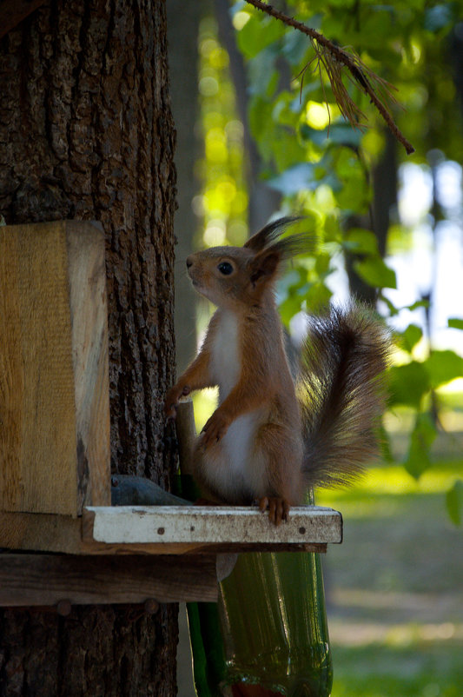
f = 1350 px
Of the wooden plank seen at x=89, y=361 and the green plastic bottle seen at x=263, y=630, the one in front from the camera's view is the wooden plank.
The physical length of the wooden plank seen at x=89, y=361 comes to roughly 0.177 m.
